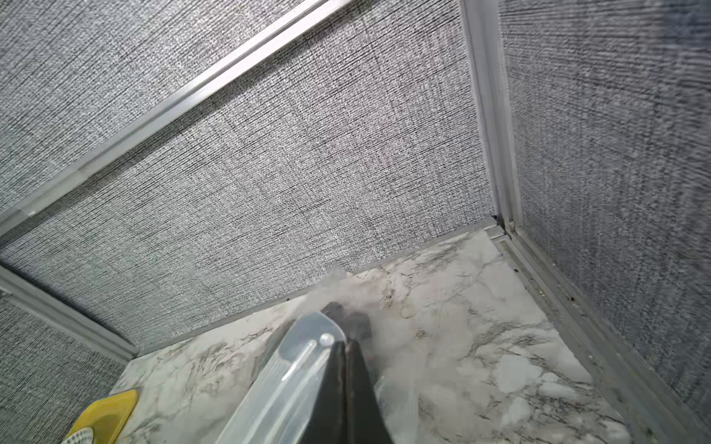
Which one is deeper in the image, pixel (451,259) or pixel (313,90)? It's pixel (451,259).
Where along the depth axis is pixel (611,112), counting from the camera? 24 centimetres, roughly.
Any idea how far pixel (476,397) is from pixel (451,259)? Roughly 24 centimetres.
